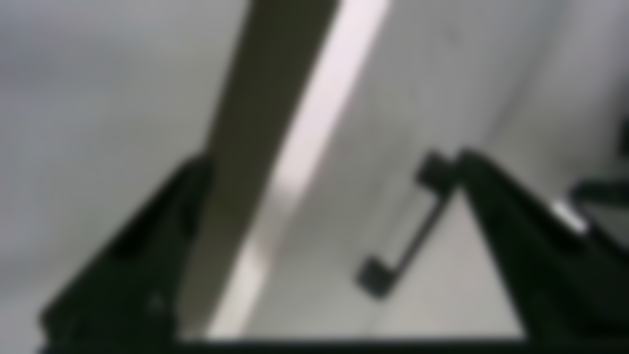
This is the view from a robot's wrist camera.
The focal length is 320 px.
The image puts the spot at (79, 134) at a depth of 11.4 cm.
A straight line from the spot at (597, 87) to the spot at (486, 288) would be 35.3 cm long.
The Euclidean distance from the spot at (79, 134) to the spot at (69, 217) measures 3.5 cm.
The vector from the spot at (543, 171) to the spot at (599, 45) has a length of 19.2 cm.
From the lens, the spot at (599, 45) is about 46.4 cm away.
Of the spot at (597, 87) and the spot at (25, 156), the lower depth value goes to the spot at (25, 156).
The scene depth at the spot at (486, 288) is 56.2 cm.
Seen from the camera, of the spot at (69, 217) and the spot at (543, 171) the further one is the spot at (543, 171).
